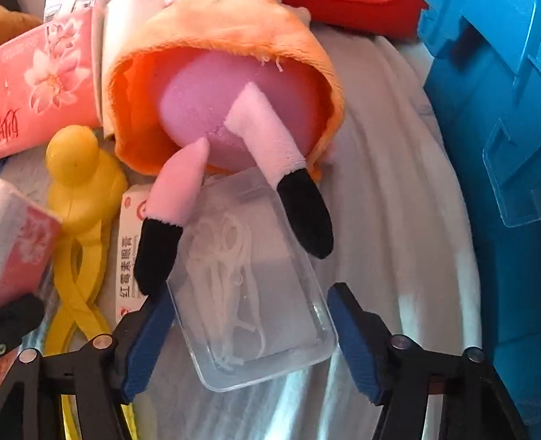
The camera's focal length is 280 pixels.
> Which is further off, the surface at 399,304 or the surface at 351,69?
The surface at 351,69 is the farther one.
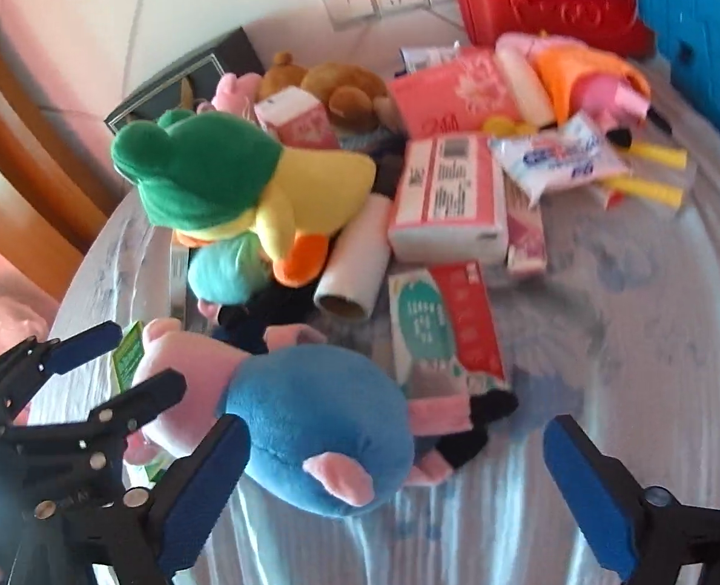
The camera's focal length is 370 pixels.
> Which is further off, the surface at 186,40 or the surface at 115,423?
The surface at 186,40 is the farther one.
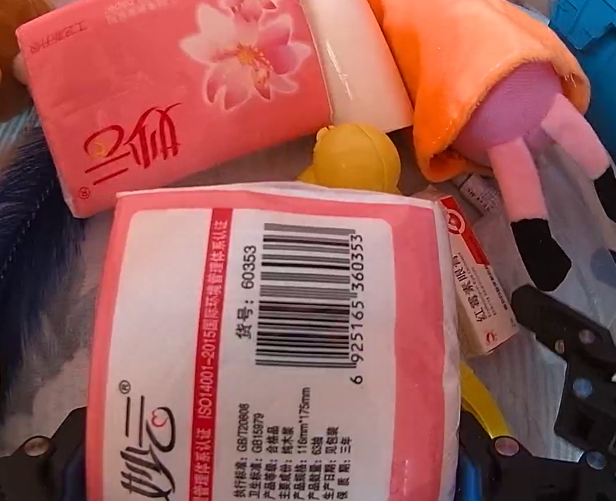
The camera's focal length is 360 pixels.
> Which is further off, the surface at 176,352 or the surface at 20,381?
The surface at 20,381 is the farther one.
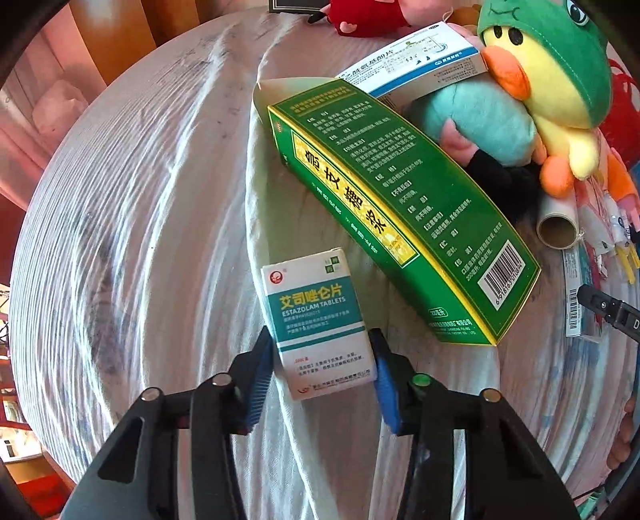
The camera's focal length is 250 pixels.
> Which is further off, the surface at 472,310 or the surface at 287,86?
The surface at 287,86 is the farther one.
